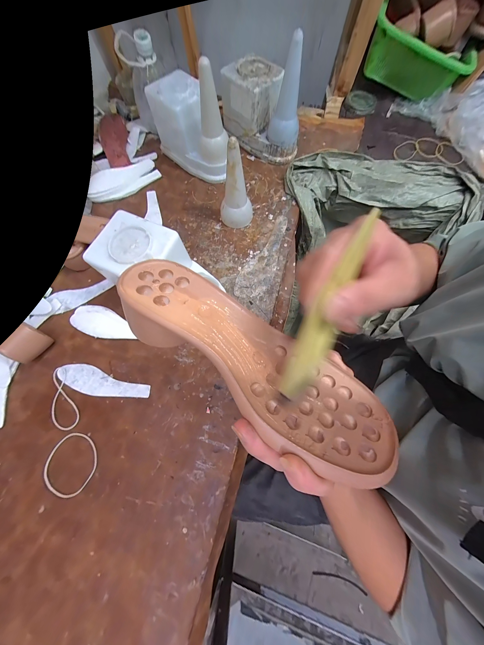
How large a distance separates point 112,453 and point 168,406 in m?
0.106

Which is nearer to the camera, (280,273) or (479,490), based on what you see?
(479,490)

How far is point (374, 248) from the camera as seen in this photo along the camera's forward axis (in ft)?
0.456

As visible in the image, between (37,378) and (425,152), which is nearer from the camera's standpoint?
(37,378)

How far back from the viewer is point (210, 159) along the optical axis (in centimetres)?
45.6

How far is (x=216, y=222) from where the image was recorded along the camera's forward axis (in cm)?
45.8

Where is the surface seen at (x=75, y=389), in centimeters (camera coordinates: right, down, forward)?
(-28.7, 11.7, 35.7)

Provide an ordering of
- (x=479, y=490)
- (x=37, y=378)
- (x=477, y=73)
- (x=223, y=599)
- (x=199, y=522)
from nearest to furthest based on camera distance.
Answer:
(x=479, y=490) < (x=199, y=522) < (x=37, y=378) < (x=223, y=599) < (x=477, y=73)

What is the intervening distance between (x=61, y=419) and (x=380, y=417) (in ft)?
1.486

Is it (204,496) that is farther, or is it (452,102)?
(452,102)

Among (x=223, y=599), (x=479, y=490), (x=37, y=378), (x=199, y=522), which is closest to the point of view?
(x=479, y=490)

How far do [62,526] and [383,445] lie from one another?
444 mm

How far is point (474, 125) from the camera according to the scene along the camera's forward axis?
456 mm

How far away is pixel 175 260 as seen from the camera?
1.052 feet

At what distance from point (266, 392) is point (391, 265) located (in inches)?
4.98

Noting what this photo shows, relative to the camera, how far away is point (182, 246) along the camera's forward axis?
0.328 meters

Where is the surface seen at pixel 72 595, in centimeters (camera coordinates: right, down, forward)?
(-22.6, 36.4, 27.6)

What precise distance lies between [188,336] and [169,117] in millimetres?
529

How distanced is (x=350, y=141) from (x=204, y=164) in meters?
0.380

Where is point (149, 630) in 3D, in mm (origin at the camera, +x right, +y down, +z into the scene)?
(-118, 392, 263)

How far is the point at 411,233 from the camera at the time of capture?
1.770ft

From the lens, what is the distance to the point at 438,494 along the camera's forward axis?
0.624 feet

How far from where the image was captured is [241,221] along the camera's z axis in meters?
0.438
